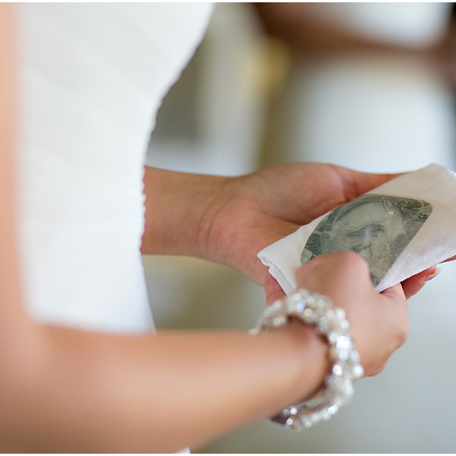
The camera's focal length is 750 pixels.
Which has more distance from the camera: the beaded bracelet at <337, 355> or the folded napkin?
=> folded napkin
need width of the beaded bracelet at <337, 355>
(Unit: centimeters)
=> 6.7
